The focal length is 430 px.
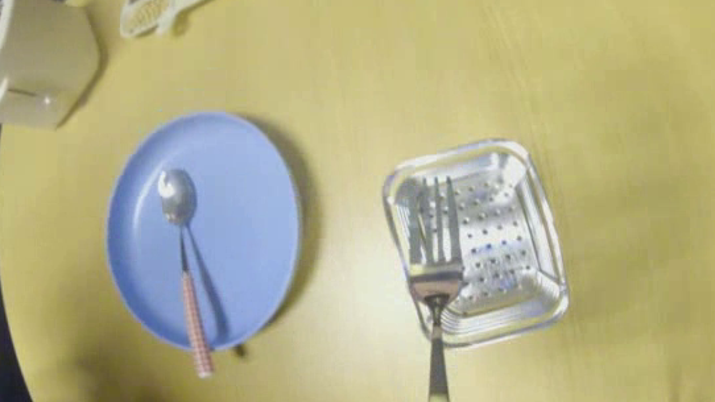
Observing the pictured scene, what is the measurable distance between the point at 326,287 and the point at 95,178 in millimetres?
310

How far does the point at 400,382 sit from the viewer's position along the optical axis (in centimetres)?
29.4

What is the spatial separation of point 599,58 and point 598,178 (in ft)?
0.38

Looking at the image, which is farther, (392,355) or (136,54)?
(136,54)

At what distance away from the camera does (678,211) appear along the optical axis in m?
0.25

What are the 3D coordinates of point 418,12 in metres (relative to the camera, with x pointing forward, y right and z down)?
(0.339, 0.042, -0.189)

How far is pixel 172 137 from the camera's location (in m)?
0.36

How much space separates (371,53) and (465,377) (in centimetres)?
30.3

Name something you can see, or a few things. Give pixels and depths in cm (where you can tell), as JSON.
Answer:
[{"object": "white toaster", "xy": [29, 61]}, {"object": "blue plate", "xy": [240, 204], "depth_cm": 34.9}, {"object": "yellow table", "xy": [648, 193], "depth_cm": 25.8}, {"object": "spoon", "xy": [185, 272], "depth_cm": 34.5}, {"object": "shiny perforated metal cutlery holder", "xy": [504, 193]}, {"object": "fork", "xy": [437, 284]}]

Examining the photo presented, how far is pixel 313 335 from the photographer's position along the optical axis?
1.050 feet

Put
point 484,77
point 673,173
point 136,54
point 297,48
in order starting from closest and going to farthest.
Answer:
point 673,173 < point 484,77 < point 297,48 < point 136,54

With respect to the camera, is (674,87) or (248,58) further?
(248,58)

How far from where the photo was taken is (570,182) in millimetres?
277

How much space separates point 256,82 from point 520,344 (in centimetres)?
33.3

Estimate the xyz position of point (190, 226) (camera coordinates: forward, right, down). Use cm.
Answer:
(36.2, -14.7, 1.9)

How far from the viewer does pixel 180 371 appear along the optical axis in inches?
13.86

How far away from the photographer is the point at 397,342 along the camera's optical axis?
30.1cm

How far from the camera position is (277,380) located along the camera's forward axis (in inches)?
12.70
